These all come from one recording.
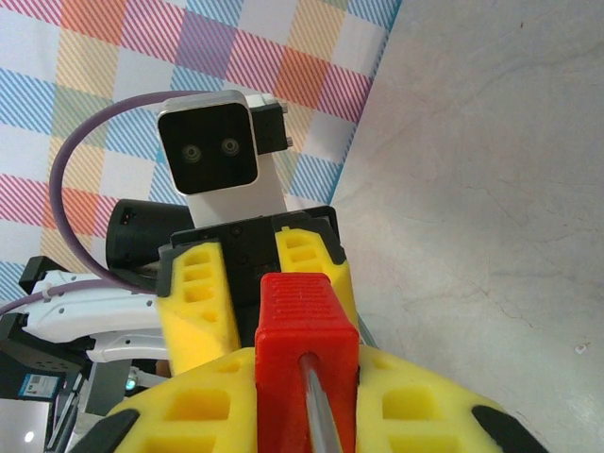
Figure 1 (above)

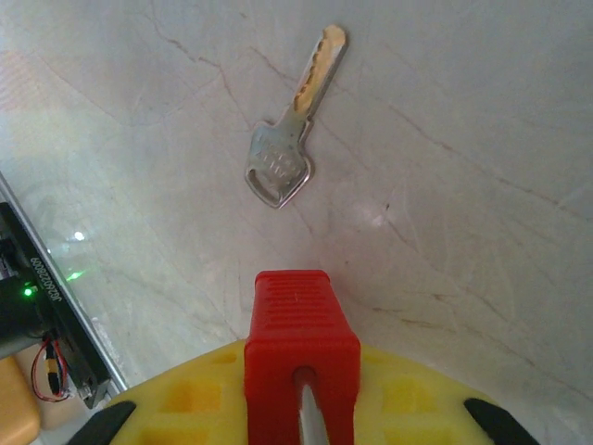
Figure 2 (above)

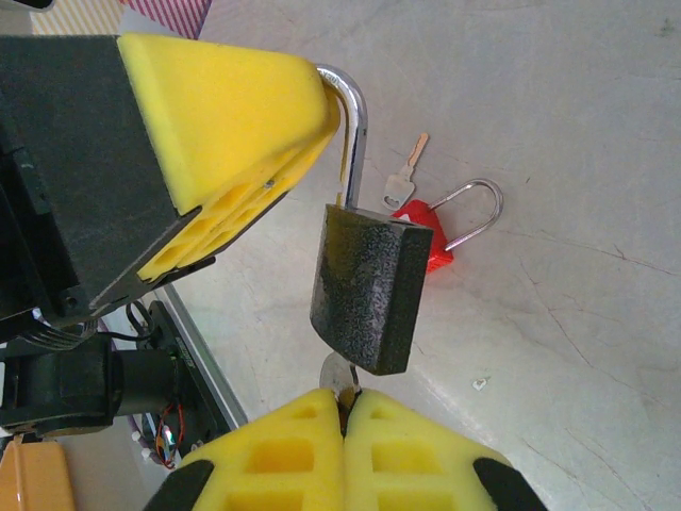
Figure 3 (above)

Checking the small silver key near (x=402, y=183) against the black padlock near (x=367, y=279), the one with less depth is the black padlock.
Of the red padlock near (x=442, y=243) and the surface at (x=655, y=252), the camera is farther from the red padlock near (x=442, y=243).
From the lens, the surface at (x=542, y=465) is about 19.7 cm away.
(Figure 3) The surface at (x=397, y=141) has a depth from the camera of 28.3 cm.
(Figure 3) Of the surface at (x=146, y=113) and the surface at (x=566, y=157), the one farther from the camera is the surface at (x=566, y=157).
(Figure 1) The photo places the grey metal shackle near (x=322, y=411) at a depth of 6.1 cm.
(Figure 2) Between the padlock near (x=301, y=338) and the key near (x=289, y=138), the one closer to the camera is the padlock.
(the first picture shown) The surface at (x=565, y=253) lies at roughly 27.3 cm from the camera.
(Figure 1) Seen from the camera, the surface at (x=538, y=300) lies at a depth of 28.5 cm.
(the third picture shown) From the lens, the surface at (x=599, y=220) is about 19.4 cm away.
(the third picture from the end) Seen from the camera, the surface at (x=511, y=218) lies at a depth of 32.5 cm.
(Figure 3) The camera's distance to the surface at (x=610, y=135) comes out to 19.6 cm.
